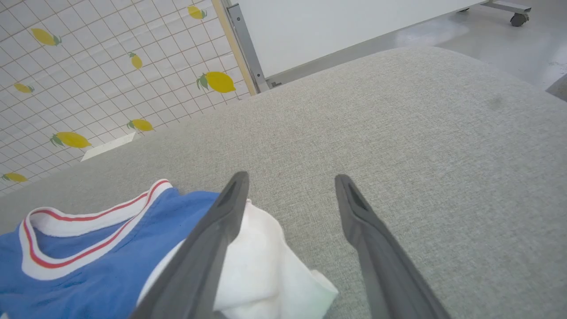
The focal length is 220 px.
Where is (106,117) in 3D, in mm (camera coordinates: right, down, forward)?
(-622, -143, 749)

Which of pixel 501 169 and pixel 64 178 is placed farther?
pixel 64 178

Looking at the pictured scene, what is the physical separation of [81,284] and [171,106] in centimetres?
73.5

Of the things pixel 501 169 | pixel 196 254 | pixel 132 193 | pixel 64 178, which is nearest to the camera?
pixel 196 254

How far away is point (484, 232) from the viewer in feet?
0.43

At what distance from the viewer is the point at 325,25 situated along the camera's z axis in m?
0.89

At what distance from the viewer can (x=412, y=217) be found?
5.61 inches

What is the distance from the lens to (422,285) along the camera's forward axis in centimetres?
5.6

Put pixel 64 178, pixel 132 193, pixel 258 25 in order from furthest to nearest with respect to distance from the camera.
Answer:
1. pixel 258 25
2. pixel 64 178
3. pixel 132 193

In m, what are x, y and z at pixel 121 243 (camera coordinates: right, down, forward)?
(-0.131, 0.069, 0.171)

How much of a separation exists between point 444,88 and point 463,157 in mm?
101

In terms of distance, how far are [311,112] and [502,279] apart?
0.20 metres

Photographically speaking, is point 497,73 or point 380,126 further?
point 497,73

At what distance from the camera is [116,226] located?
191mm

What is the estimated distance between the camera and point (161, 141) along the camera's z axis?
0.28 meters

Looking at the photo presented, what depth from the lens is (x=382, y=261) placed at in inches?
2.53

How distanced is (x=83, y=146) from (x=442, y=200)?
1.09 metres

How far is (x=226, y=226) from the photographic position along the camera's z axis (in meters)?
0.08

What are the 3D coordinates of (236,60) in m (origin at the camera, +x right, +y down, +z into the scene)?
(-0.159, -0.323, 0.722)

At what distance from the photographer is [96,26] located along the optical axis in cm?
57.6

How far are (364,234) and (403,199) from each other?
9.6cm

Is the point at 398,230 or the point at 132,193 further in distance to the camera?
the point at 132,193

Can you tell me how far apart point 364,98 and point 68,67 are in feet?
2.79
